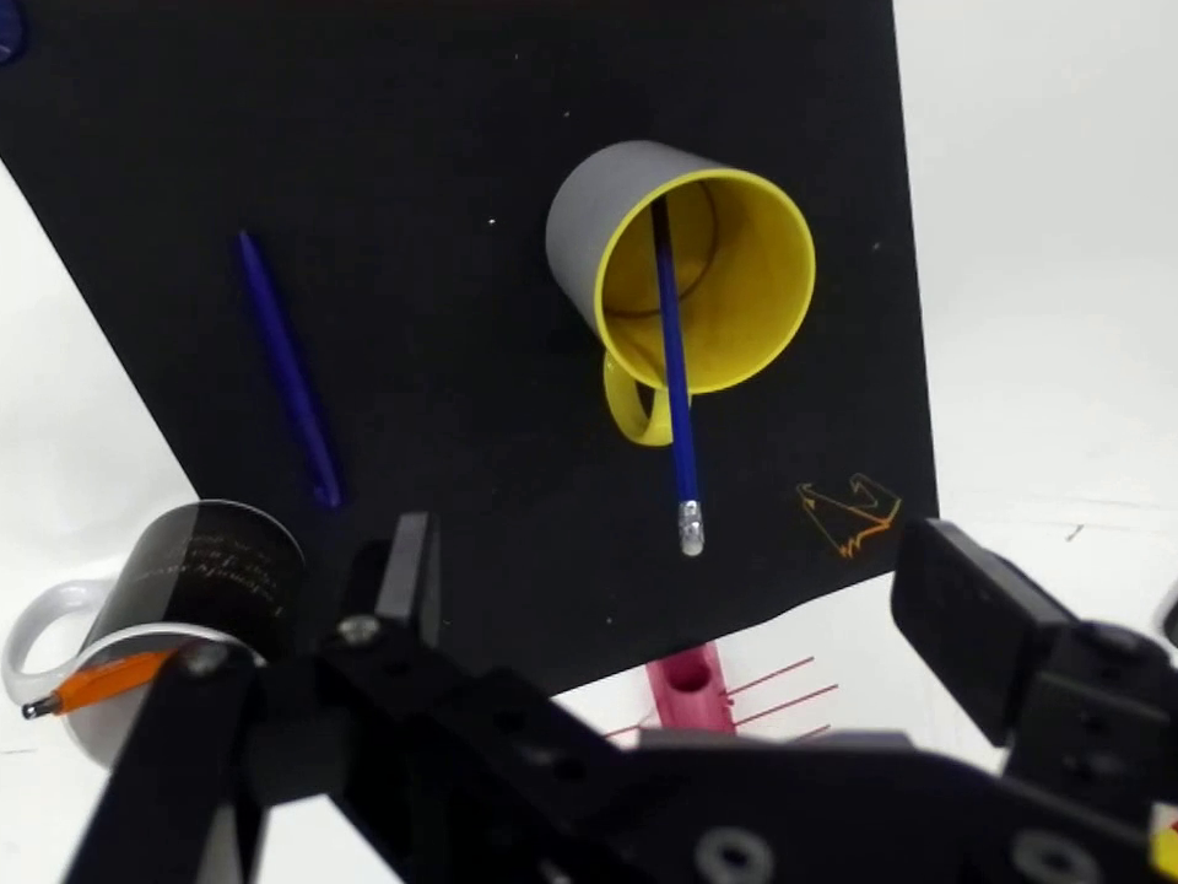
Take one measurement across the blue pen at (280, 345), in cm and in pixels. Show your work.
Actual size ≈ 13.8 cm
Endpoints: (241, 231), (336, 507)
Size in the image = √((336 - 241)² + (507 - 231)²) = 292 px
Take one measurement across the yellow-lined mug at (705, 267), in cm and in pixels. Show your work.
Actual size ≈ 8.3 cm
Endpoints: (585, 317), (807, 225)
Size in the image = √((807 - 585)² + (317 - 225)²) = 240 px
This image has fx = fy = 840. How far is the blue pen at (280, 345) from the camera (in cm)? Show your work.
Depth = focal length × actual size / size in the image = 840 × 13.8 / 292 = 39.7 cm
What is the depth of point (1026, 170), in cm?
39.8
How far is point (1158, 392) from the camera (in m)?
0.463
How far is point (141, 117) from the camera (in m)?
0.338
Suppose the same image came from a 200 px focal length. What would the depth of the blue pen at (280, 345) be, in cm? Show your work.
Depth = focal length × actual size / size in the image = 200 × 13.8 / 292 = 9.5 cm
